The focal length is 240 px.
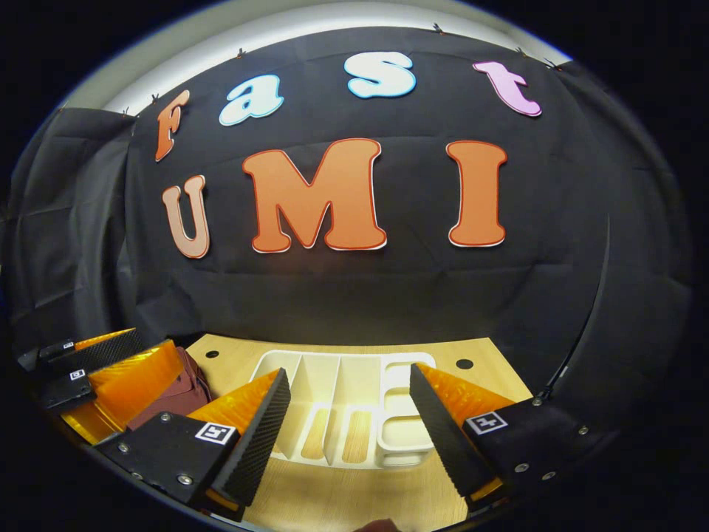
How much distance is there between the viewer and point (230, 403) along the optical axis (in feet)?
0.283

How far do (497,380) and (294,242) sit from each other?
0.677 m

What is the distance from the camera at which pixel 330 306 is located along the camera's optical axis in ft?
2.149

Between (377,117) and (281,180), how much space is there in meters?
0.290

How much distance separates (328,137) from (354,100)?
14.0 cm

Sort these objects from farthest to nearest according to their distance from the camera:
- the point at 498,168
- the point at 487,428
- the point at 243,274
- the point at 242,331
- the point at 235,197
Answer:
the point at 242,331, the point at 243,274, the point at 235,197, the point at 498,168, the point at 487,428

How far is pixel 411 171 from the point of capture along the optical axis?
48.4 cm

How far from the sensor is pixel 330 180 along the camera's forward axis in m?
0.506

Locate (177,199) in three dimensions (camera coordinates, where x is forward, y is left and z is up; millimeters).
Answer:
(594, 574, 257)

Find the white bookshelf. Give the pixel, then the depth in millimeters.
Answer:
(344, 410), 436 millimeters

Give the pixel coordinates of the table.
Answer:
(337, 495)

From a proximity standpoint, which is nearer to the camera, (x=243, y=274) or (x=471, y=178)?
(x=471, y=178)

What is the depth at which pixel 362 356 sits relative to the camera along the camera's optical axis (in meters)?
0.417

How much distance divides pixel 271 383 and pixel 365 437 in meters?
0.398

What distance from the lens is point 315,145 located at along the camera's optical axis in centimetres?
49.3

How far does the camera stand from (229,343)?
763mm

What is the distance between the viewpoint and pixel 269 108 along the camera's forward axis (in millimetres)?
487

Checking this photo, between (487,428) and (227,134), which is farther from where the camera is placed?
(227,134)

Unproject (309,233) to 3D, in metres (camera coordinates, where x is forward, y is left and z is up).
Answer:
(0.561, 0.108, 0.088)
